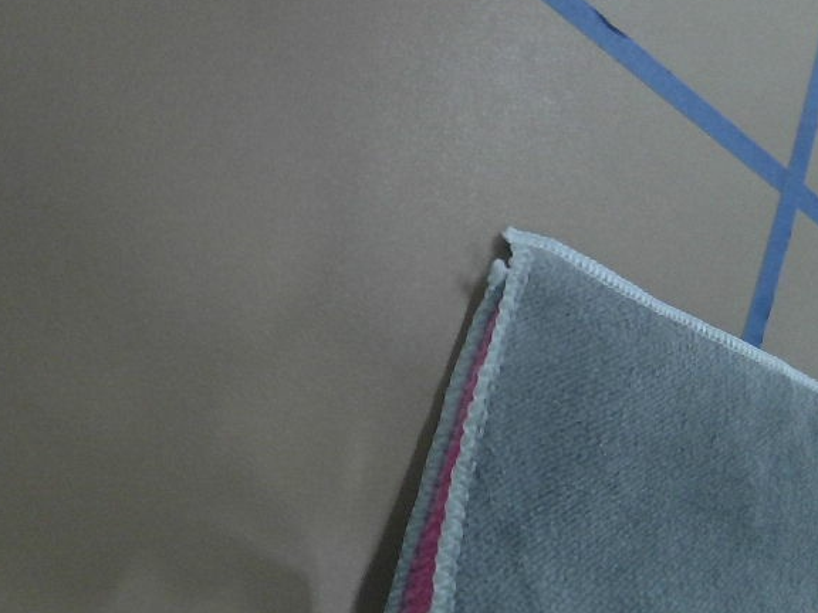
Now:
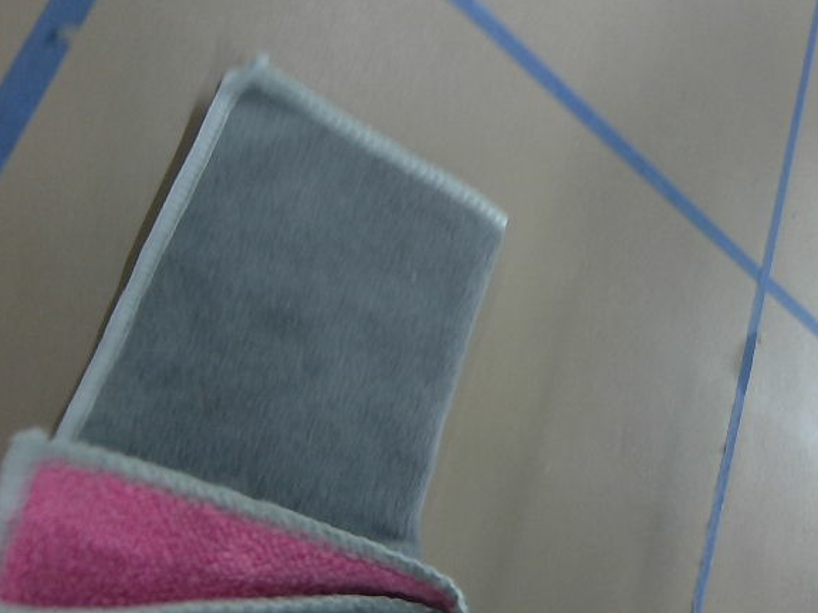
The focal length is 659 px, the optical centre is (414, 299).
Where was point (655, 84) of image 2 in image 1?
out of view
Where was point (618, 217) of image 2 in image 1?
out of view
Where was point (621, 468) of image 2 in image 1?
out of view
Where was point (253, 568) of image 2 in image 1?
out of view
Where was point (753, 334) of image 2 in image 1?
out of view
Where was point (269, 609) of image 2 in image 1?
out of view
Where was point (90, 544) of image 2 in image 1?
out of view
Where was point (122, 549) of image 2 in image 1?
out of view
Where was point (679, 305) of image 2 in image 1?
out of view
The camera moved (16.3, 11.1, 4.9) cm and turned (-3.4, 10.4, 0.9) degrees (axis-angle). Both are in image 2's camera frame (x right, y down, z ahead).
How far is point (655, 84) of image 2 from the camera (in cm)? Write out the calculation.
In image 1: out of view, so can't triangulate
Depth by eye ≈ 35.9 cm
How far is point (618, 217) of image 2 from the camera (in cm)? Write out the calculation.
In image 1: out of view, so can't triangulate
Depth by eye ≈ 33.9 cm
